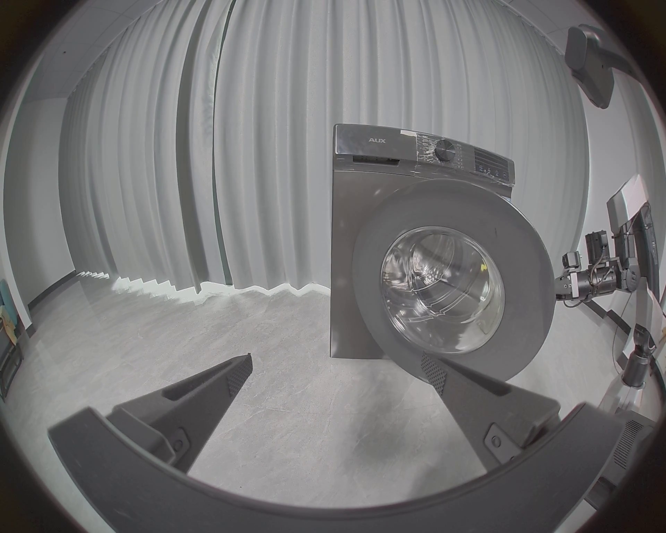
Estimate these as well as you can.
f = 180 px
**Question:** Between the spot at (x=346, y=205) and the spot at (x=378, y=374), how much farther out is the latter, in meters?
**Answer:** 0.19 meters.

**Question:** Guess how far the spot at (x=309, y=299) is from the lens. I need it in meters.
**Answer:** 1.15 meters.

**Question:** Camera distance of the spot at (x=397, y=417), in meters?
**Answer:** 0.48 meters.

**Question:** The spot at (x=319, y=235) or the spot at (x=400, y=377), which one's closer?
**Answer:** The spot at (x=400, y=377).

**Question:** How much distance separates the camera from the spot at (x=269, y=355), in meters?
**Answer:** 0.73 meters.

